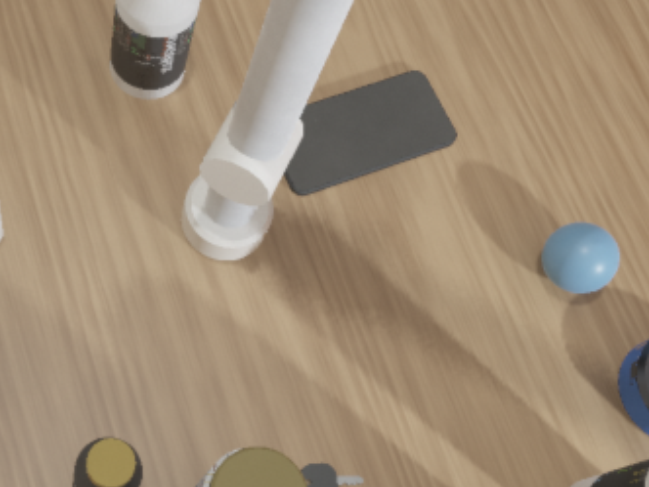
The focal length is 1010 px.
Taking depth into account, pixel (x=92, y=470) and the bottle at (x=106, y=476) are 9mm apart.
Taking depth into account, pixel (x=53, y=474) and pixel (x=640, y=372) are 442mm apart.
Taking depth into account, pixel (x=227, y=190) and pixel (x=249, y=202) are 17mm apart.
Taking depth into account, pixel (x=135, y=474) and pixel (x=30, y=319) are 173mm apart.
The distance between the camera and pixel (x=227, y=190) comes out to 691mm.
The picture puts the bottle at (x=106, y=476) at a depth of 600mm.
The distance between the camera and pixel (x=249, y=202) comes out to 693mm.
